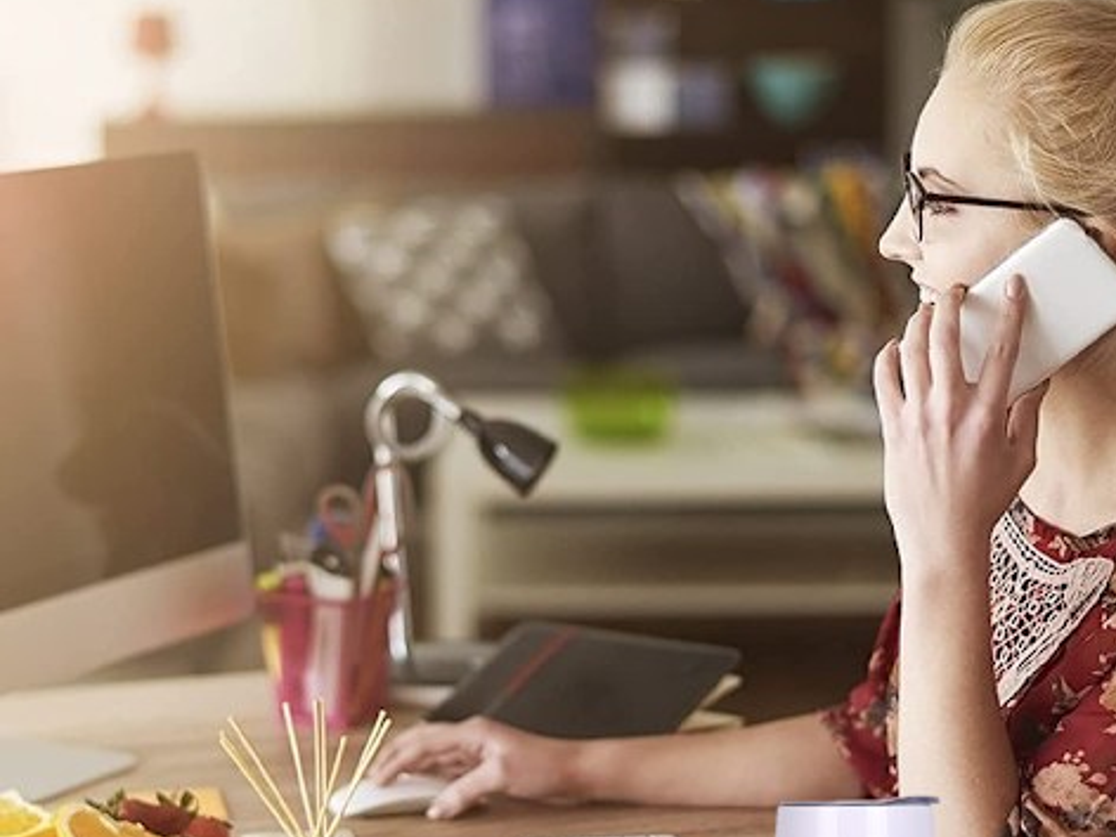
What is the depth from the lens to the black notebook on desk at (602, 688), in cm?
270.4
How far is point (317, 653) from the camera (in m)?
2.700
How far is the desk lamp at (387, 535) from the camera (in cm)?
275.1
